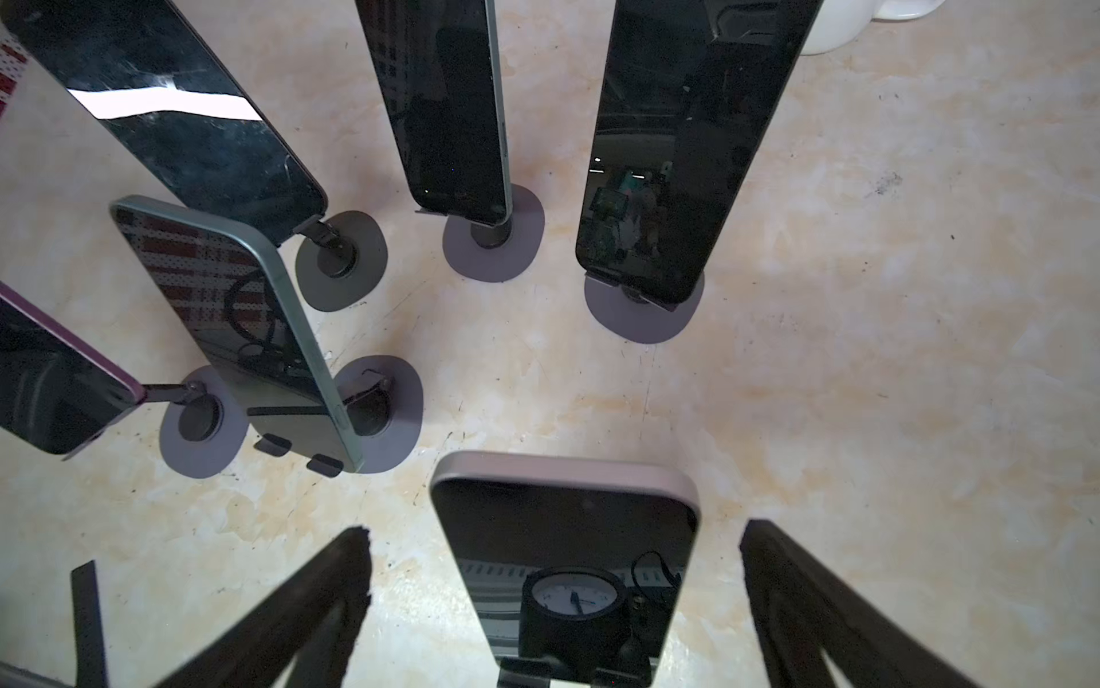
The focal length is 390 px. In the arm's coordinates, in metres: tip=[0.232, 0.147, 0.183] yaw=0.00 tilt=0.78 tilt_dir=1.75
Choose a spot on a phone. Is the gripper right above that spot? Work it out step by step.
Phone: pixel (566, 554)
Going straight down, the gripper lands at: (561, 545)
Gap right in the picture ≈ 0.000 m
Gap up in the picture ≈ -0.004 m
Picture right, in the arm's axes = (cos(yaw), sin(yaw)) = (cos(0.00), sin(0.00)) = (1.000, 0.000)
Picture up, in the arm's axes = (-sin(yaw), cos(yaw)) = (0.000, 1.000)
Move = gap right × picture right + gap up × picture up = 0.000 × (1.000, 0.000) + (-0.004) × (0.000, 1.000) = (0.000, -0.004) m
Target = tip + move = (0.232, 0.147) + (0.000, -0.004) = (0.232, 0.143) m
Distance to move = √(0.000² + (-0.004)²) = 0.004 m
Lined up (within 0.02 m)? 0.004 < 0.02, so yes
